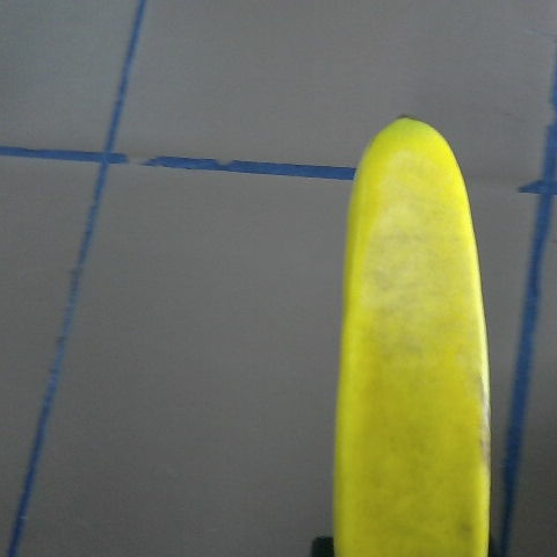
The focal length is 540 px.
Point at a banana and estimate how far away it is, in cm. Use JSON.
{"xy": [412, 478], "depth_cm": 11.1}
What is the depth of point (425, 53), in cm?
42.0
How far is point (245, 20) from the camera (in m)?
0.485
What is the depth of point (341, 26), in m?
0.450
